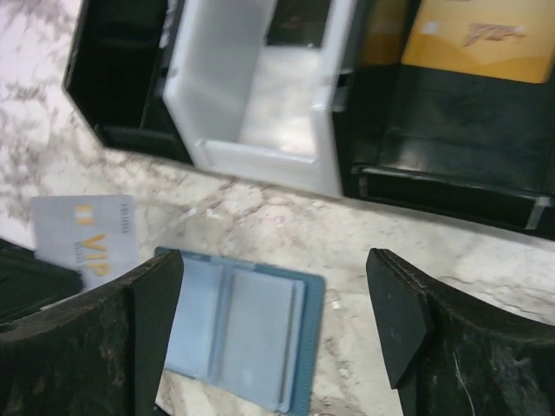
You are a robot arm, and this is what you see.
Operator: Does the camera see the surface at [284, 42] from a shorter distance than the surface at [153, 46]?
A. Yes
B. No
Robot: A. Yes
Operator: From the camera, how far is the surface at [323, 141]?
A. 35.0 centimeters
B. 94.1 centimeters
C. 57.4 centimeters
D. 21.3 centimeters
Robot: D. 21.3 centimeters
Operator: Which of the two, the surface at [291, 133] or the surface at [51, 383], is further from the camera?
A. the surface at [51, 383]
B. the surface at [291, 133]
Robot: B. the surface at [291, 133]
